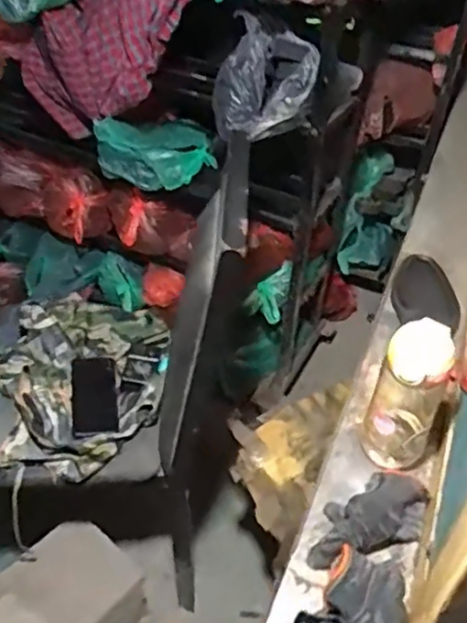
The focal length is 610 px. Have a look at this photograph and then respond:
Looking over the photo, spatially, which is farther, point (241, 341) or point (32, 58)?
point (241, 341)

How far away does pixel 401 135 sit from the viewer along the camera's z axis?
1.624 meters

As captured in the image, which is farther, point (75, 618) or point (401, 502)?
point (75, 618)

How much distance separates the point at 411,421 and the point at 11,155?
1437 millimetres

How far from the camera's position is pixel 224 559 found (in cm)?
148.0

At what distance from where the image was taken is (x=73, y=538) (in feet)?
3.891

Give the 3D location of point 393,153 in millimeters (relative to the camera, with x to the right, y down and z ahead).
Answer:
(448, -444, 1687)

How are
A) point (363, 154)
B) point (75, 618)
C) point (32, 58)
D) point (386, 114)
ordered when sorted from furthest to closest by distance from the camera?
point (363, 154)
point (386, 114)
point (32, 58)
point (75, 618)

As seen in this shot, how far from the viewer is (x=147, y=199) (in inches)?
57.98

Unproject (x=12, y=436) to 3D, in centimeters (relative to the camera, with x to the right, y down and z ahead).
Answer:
(-36.8, 20.6, 101.3)

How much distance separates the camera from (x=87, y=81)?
1.335 m

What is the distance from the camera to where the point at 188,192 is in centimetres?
141.9

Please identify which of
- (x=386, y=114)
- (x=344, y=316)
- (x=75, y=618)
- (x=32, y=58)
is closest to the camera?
(x=75, y=618)

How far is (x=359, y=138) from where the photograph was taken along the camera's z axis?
1.519 m

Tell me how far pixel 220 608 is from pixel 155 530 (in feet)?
0.882

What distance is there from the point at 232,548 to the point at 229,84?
1.051 meters

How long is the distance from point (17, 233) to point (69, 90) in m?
0.581

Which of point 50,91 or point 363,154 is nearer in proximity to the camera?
point 50,91

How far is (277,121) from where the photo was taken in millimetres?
1132

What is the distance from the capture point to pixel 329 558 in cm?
64.4

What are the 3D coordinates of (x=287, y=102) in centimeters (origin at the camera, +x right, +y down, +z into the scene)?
(10.0, -39.1, 111.1)

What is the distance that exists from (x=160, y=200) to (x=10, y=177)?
1.631 feet

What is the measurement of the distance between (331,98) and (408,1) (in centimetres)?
53.6
